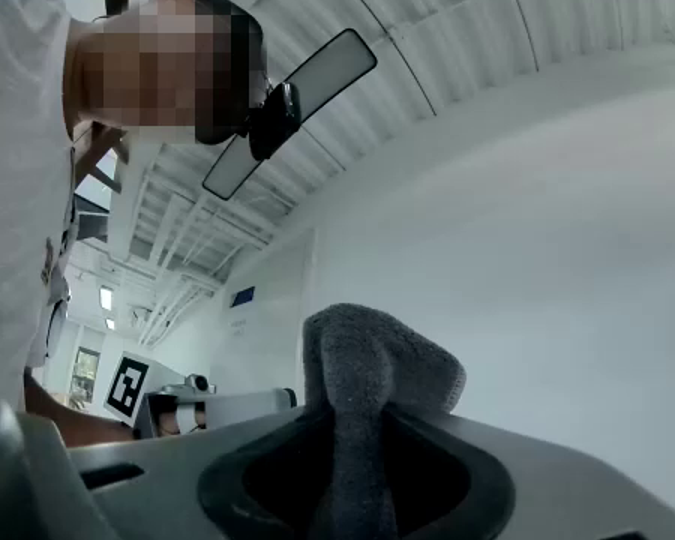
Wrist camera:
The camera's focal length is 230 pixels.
pixel [167, 212] observed depth: 153 centimeters
pixel [416, 159] vs pixel [533, 357] nearer camera: Pixel [533, 357]
pixel [440, 246] depth: 78 centimeters
depth at pixel [219, 195]: 133 centimeters
